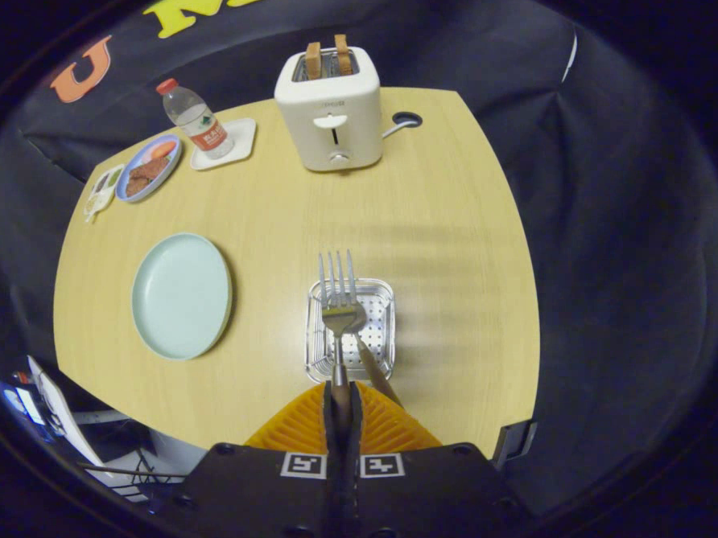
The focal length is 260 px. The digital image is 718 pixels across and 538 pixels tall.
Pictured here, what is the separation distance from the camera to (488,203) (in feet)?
1.16

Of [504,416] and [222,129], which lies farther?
[222,129]

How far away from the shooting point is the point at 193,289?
329 millimetres

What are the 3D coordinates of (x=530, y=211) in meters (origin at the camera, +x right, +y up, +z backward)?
(0.506, 0.196, -0.624)

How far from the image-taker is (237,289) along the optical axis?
33.1 cm

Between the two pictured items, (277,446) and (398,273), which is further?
(398,273)

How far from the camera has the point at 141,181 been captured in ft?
1.26

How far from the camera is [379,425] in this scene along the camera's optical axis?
90 millimetres

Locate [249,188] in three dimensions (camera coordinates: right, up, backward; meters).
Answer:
(-0.178, 0.153, -0.382)

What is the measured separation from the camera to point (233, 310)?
32.3 cm

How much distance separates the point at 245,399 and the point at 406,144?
514 millimetres

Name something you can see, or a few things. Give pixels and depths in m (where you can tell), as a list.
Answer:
- light wooden table (452, 243): 0.340 m
- wooden-handled utensil (376, 367)
- pale green round plate (181, 295): 0.326 m
- square wire cutlery holder (380, 331)
- white toaster (329, 109): 0.236 m

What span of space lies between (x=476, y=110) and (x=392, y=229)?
60.7 cm

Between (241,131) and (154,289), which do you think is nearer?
(154,289)

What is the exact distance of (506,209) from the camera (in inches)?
13.79

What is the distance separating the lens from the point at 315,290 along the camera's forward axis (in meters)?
0.33

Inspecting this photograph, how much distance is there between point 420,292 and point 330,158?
0.24 meters

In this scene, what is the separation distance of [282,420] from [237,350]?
0.849ft
